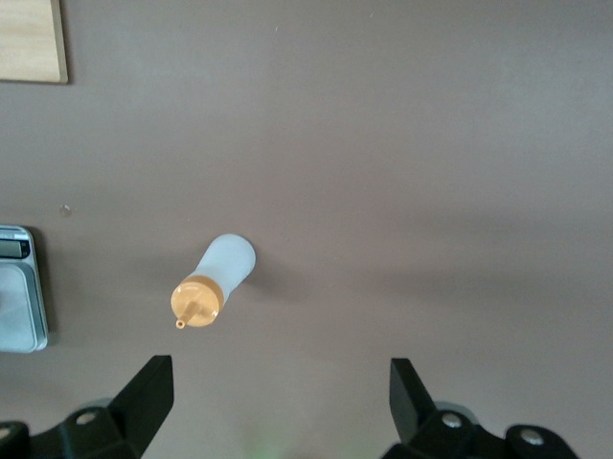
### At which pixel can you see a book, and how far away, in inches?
Not in this picture.

### Point to a bottle.
(218, 280)

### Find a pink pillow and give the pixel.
Pink pillow not found.

